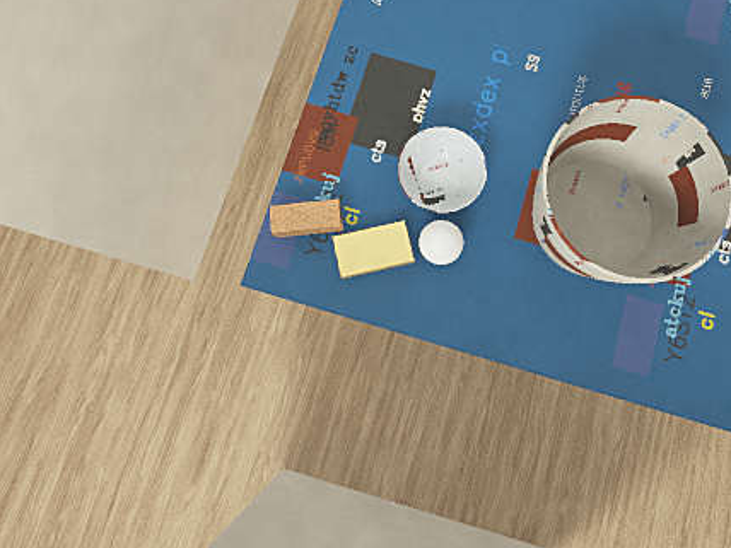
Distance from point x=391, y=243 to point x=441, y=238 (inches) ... 2.1 inches
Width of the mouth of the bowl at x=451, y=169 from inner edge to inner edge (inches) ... 3.3 inches
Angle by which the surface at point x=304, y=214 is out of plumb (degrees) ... 90 degrees
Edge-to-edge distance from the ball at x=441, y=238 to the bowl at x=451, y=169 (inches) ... 0.3 inches
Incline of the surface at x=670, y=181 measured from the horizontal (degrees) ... 80 degrees
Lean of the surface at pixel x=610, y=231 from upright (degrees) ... 90 degrees
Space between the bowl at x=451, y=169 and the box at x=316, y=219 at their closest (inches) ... 2.4 inches
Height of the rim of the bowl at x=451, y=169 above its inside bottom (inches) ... 1.2 inches
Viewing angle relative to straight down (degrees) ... 8 degrees
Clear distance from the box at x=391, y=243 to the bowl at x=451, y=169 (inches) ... 0.9 inches
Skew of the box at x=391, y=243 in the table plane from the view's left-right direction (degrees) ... 12 degrees
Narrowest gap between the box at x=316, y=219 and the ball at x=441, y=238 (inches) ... 3.0 inches
